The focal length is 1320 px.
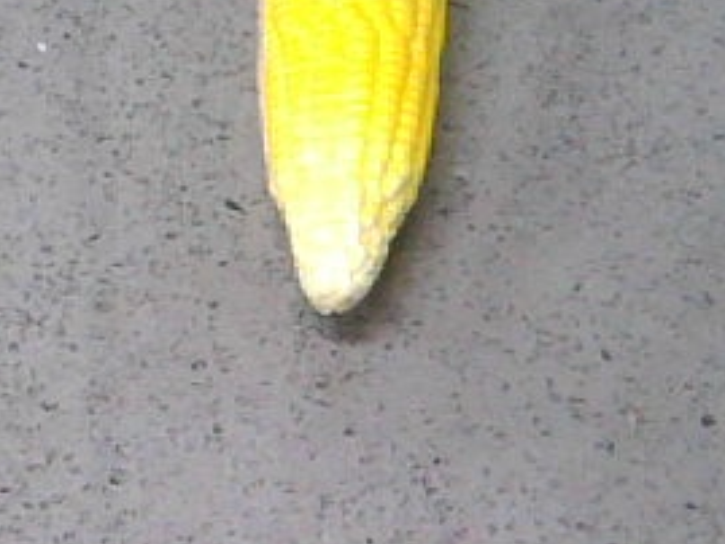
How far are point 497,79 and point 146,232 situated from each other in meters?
0.115

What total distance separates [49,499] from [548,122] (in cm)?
17.9

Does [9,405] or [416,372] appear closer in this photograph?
[9,405]

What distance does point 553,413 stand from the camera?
0.320m

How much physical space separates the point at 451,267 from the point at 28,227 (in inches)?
4.28

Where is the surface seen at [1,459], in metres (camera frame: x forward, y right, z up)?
(0.291, -0.081, -0.042)

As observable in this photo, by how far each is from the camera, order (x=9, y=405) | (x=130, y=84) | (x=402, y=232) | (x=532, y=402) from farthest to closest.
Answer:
(x=130, y=84)
(x=402, y=232)
(x=532, y=402)
(x=9, y=405)

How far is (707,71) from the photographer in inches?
15.90

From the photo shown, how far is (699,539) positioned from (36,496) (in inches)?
5.74

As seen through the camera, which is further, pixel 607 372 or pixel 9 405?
pixel 607 372

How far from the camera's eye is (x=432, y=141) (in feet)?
1.225

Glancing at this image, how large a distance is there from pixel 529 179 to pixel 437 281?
0.046 m

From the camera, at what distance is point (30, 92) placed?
0.367m

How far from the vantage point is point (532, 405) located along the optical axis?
1.050 ft

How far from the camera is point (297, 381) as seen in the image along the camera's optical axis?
0.316 metres

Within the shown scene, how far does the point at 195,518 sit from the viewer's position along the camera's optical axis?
28.8cm

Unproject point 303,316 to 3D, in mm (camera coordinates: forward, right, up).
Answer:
(328, -14, -11)

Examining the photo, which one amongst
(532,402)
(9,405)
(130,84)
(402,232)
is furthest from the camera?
(130,84)

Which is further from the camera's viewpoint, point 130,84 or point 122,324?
point 130,84

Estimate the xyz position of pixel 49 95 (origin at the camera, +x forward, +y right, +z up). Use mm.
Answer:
(367, -87, 50)

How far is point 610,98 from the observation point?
0.392m

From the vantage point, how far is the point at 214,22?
0.394m

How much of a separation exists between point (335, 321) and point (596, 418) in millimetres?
65
